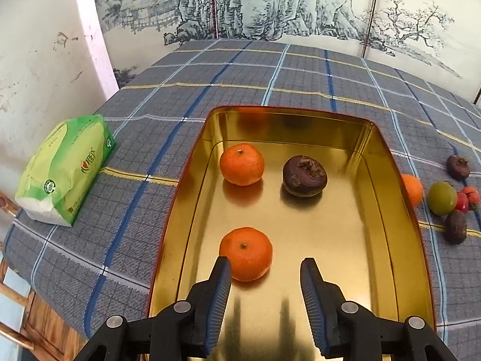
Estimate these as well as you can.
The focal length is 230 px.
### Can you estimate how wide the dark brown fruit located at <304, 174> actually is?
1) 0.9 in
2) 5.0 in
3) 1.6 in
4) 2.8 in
3) 1.6 in

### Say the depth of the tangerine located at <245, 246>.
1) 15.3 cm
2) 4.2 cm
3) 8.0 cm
1) 15.3 cm

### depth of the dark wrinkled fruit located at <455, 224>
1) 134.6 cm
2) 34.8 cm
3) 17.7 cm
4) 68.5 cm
3) 17.7 cm

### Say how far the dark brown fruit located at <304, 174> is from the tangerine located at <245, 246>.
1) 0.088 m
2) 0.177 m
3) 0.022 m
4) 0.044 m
1) 0.088 m

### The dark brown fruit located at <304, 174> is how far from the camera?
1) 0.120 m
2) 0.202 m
2) 0.202 m

